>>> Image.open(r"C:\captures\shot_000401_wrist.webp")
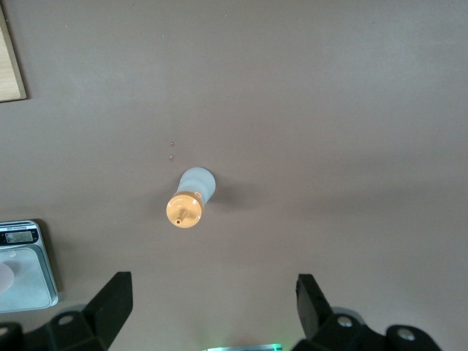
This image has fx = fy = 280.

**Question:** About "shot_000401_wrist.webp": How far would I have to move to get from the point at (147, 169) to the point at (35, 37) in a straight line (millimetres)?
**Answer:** 312

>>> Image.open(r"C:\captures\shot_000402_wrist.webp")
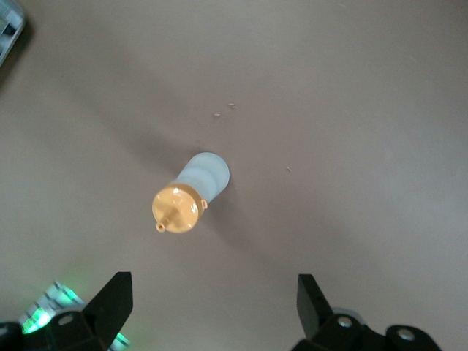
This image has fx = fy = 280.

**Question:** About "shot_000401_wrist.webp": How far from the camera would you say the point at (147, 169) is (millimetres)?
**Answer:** 568

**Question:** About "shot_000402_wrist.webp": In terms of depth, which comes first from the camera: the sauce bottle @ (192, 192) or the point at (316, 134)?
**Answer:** sauce bottle @ (192, 192)

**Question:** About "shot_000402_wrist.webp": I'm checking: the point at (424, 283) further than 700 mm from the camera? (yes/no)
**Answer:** no

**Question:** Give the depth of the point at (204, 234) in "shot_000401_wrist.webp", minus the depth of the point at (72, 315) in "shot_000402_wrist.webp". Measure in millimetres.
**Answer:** 489

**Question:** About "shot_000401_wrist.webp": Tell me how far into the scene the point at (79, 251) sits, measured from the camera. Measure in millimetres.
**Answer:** 614

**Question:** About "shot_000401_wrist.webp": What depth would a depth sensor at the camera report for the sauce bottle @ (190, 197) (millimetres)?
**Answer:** 417

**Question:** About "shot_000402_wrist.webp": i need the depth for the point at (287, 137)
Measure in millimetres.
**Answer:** 423

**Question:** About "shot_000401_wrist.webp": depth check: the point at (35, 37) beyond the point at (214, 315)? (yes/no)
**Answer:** no

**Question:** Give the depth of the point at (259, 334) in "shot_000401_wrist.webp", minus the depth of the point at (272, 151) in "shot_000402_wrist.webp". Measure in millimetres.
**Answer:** 226

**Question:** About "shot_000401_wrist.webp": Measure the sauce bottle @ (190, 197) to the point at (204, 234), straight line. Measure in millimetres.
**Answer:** 203

